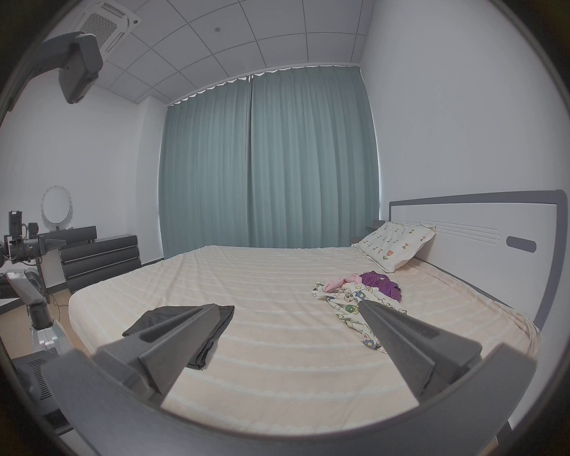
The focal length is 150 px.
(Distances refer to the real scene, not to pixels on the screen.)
Distance of point [207, 216] relative to point [288, 290]?
Answer:
180 cm
what depth is point [340, 177] at
Answer:
171 cm
Taking point [288, 290] as the closer one, how much farther is point [295, 156]?
Answer:
106 cm
camera to point [257, 135] distance pls
Answer:
181 cm
